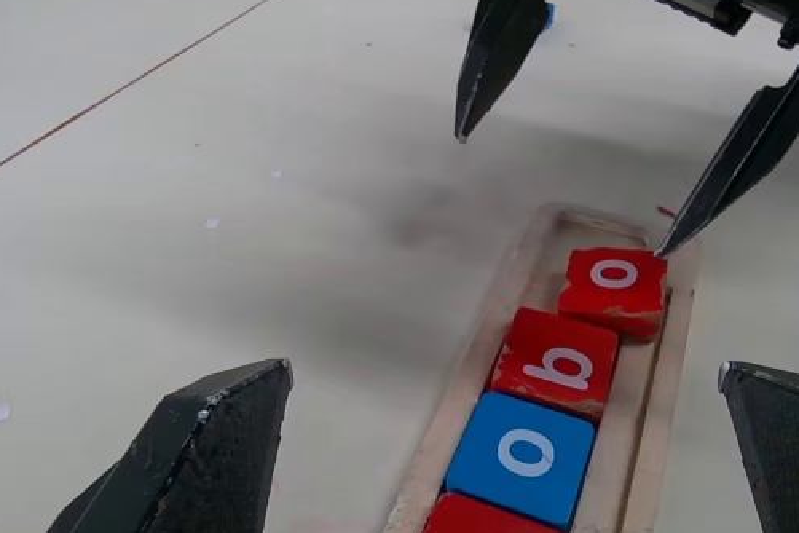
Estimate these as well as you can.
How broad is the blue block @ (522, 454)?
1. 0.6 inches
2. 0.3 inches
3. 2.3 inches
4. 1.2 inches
4.
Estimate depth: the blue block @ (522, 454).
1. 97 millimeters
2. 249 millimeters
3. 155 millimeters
3.
